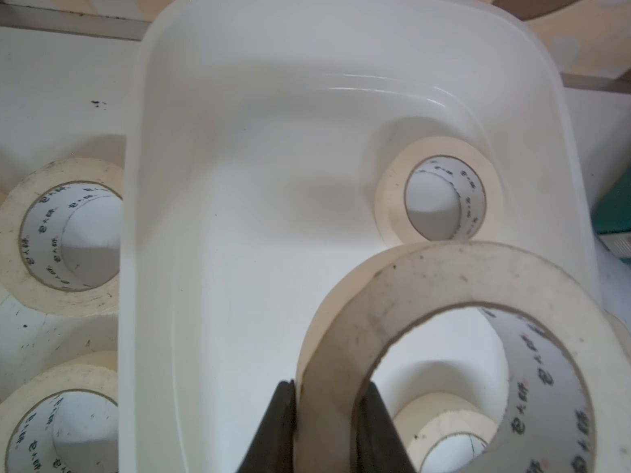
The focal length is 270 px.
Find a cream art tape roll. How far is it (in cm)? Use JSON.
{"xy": [57, 228], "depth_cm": 23.0}
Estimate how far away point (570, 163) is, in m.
0.216
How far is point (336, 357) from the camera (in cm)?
7.5
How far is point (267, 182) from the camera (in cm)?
26.1
